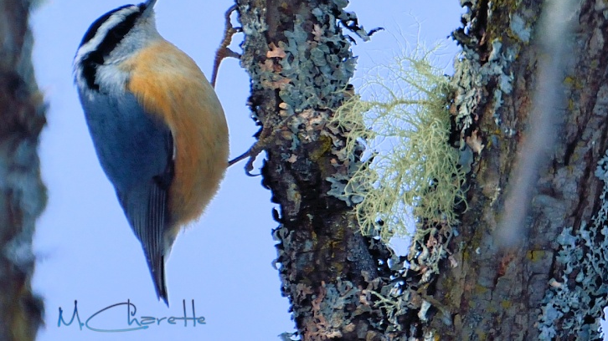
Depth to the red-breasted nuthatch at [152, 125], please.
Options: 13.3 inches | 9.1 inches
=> 13.3 inches
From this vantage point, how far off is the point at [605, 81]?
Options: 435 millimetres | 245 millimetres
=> 245 millimetres
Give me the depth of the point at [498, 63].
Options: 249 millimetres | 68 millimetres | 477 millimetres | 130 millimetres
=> 249 millimetres
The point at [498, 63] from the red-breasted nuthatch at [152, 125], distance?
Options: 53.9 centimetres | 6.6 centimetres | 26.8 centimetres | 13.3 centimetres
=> 13.3 centimetres
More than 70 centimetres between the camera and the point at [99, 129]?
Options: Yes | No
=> No
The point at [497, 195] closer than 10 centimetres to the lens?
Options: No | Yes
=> No
